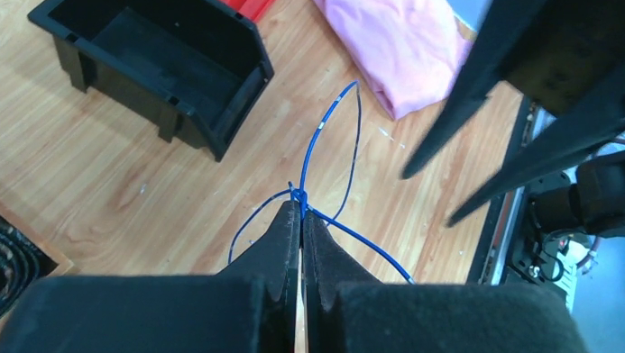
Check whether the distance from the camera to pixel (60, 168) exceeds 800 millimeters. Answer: no
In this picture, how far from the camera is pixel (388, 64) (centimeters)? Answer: Pixel (388, 64) sits about 49 centimeters away.
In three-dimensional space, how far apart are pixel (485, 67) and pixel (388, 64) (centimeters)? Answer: Around 35 centimeters.
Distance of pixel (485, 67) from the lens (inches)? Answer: Estimated at 6 inches.
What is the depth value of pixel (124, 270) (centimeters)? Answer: 33 centimeters, roughly.
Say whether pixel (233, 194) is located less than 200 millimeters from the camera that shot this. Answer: no
